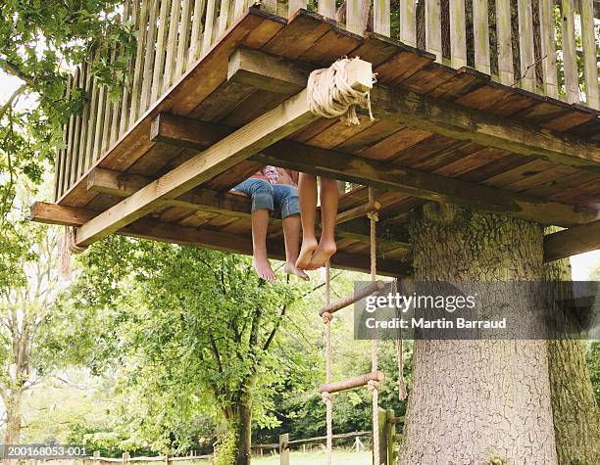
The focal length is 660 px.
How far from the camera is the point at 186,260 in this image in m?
9.19

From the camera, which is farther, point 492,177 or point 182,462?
point 182,462

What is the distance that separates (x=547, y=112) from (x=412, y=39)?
2.37ft

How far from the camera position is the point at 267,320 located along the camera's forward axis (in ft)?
36.8

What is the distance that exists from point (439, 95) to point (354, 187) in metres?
1.61

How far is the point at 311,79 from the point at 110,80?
5.58ft

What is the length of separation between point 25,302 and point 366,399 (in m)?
10.9

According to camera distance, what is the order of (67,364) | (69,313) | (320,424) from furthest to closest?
(320,424), (67,364), (69,313)

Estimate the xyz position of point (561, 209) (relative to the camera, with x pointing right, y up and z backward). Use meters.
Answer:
(1.56, 0.13, -3.93)

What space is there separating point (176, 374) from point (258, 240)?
6.69m

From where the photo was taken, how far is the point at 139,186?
3611 mm

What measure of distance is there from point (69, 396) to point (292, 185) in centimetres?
1620

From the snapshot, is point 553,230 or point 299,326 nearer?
point 553,230

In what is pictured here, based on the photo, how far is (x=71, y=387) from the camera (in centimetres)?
1852

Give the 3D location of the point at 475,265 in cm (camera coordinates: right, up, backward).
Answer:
(102, -19, -386)

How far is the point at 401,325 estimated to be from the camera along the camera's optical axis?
4.81 metres

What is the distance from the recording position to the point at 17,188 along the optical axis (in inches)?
577

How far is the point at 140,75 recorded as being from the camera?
3367mm

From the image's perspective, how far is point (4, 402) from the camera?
54.9ft

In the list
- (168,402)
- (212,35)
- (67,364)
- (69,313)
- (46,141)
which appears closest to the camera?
(212,35)

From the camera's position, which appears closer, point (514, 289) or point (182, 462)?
point (514, 289)

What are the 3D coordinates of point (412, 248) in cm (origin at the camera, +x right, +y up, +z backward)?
(72, -10, -425)

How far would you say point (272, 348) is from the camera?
11859 mm
